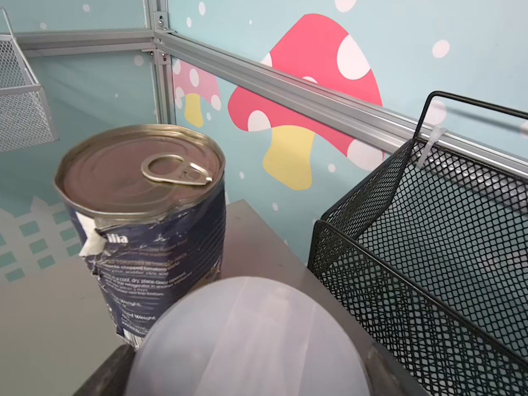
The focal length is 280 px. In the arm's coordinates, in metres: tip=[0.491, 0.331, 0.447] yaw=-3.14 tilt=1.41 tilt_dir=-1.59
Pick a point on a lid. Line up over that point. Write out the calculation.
Lid: pixel (248, 378)
Spot straight below the gripper: (248, 365)
Offset right in the image ≈ -0.001 m
Offset up in the image ≈ -0.007 m
Image right, in the arm's axes = (cos(yaw), sin(yaw)) = (cos(-3.14), sin(-3.14)) = (-1.000, -0.002)
Image up, in the arm's axes = (-sin(yaw), cos(yaw)) = (0.002, -1.000)
Move = offset right × image right + offset up × image up = -0.001 × (-1.000, -0.002) + (-0.007) × (0.002, -1.000) = (0.001, 0.007) m
New position = tip + move = (0.491, 0.331) + (0.001, 0.007) = (0.492, 0.338) m
Distance to move = √(0.001² + 0.007²) = 0.007 m
Lined up already (within 0.02 m)? 0.007 < 0.02, so yes
